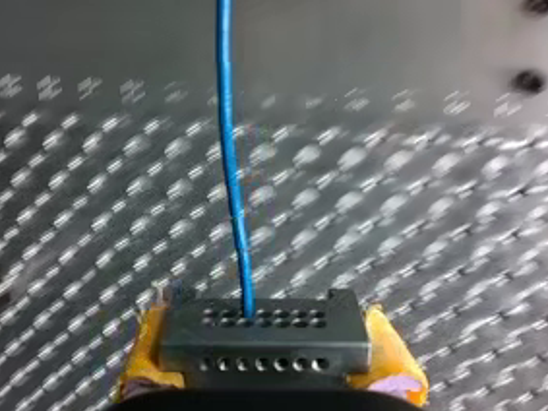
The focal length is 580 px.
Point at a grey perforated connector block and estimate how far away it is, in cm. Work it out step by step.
Location: (299, 346)
Edges: (161, 348), (366, 336)
Size in the image = √((366 - 161)² + (348 - 336)²) = 205 px
True size ≈ 4.0 cm
Depth = focal length · true size / size in the image = 580 · 4.0 / 205 = 11.3 cm
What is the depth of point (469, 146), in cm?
24.5
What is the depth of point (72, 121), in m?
0.27
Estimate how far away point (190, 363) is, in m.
0.11
